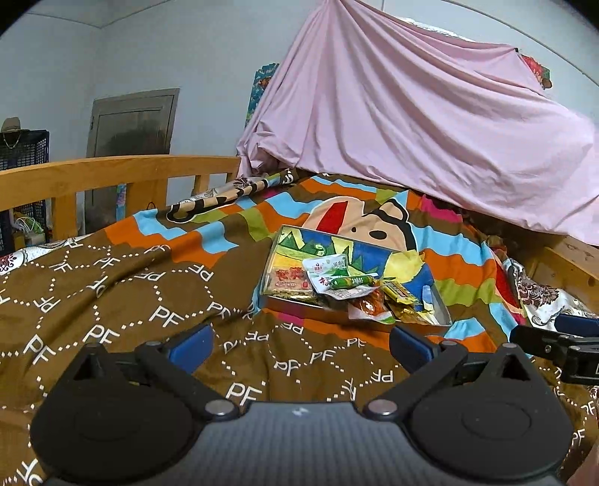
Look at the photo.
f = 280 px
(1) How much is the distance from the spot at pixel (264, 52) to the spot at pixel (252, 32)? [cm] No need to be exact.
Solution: The distance from the spot at pixel (264, 52) to the spot at pixel (252, 32) is 16 centimetres.
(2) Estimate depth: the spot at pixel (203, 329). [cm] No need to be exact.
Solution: The camera sees the spot at pixel (203, 329) at a depth of 12 centimetres.
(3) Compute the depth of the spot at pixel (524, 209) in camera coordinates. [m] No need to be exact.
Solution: Along the camera's viewing axis, the spot at pixel (524, 209) is 0.65 metres out.
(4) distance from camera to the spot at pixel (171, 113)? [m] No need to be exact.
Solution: The depth of the spot at pixel (171, 113) is 1.27 metres.
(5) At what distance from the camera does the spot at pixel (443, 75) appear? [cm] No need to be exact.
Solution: The depth of the spot at pixel (443, 75) is 71 centimetres.
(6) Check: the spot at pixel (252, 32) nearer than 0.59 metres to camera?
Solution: no
